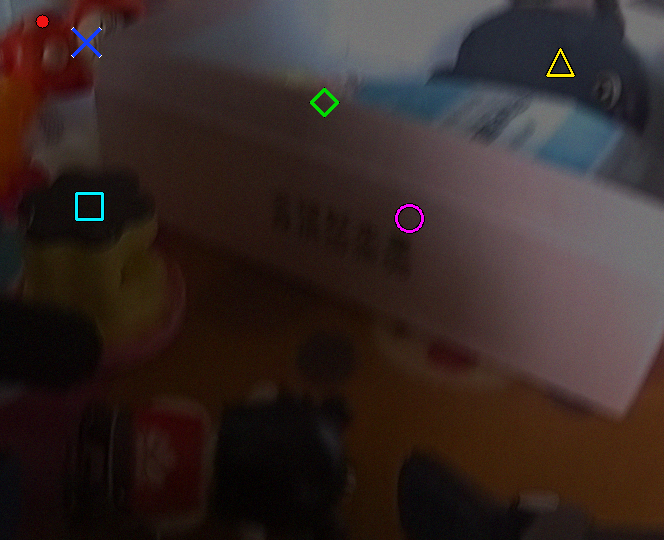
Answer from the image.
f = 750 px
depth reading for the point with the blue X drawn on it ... 322 mm
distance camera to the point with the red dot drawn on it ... 317 mm
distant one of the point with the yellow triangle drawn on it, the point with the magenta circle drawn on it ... the point with the yellow triangle drawn on it
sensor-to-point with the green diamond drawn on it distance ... 208 mm
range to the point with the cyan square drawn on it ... 200 mm
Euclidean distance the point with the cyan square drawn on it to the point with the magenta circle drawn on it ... 90 mm
